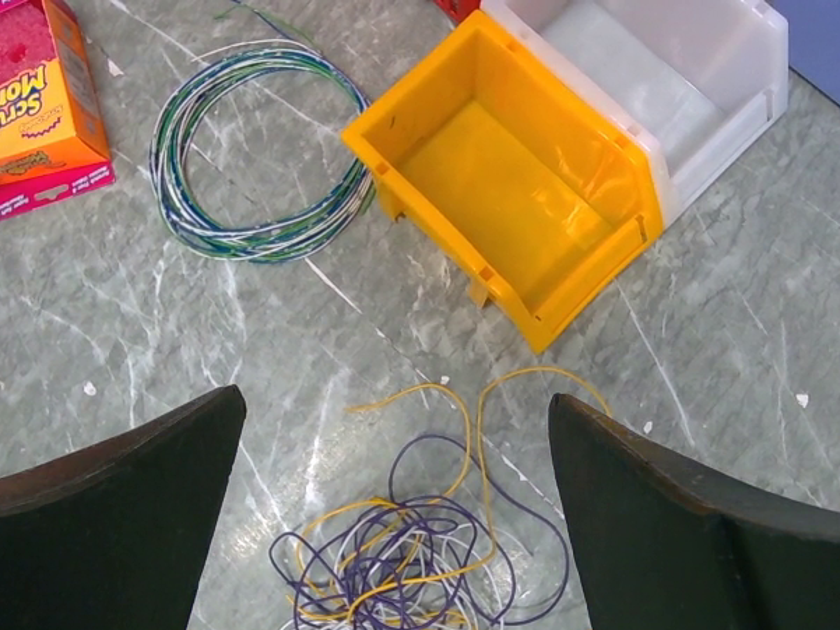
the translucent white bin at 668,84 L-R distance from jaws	Right by 0.190m
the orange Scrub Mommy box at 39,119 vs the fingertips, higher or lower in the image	Higher
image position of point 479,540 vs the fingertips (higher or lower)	Lower
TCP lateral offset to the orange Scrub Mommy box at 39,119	Left by 0.262m
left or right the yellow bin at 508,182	Right
